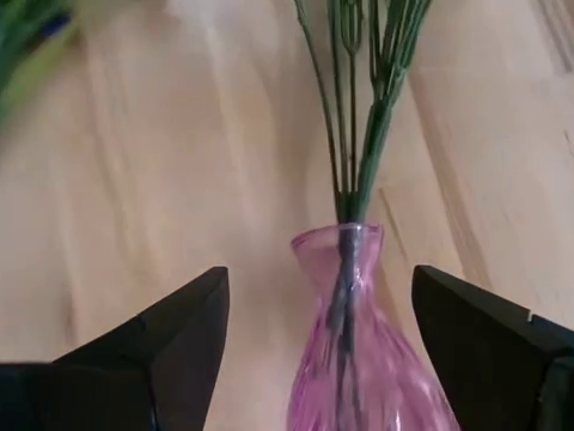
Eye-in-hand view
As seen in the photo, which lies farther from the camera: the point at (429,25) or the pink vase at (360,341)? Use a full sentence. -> Between the point at (429,25) and the pink vase at (360,341), the more distant from the lens is the point at (429,25).
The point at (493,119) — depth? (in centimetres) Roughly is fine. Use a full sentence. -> Measured from the camera, the point at (493,119) is 17 cm away.
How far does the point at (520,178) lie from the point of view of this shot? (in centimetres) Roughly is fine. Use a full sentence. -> From the lens, the point at (520,178) is about 16 cm away.
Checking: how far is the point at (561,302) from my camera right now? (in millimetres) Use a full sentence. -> The camera is separated from the point at (561,302) by 157 mm.
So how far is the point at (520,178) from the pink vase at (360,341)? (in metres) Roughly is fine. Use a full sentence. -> The estimated distance from the pink vase at (360,341) to the point at (520,178) is 0.10 m.
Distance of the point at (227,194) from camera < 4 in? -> no
